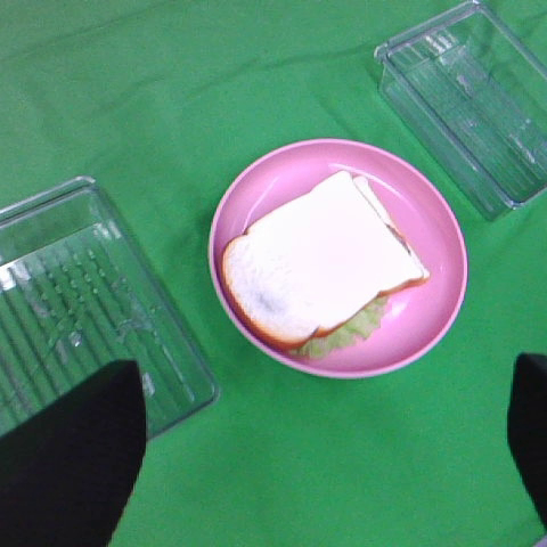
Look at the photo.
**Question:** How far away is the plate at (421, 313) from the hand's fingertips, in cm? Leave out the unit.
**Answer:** 35.9

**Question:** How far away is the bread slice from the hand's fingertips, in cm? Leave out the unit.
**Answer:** 31.0

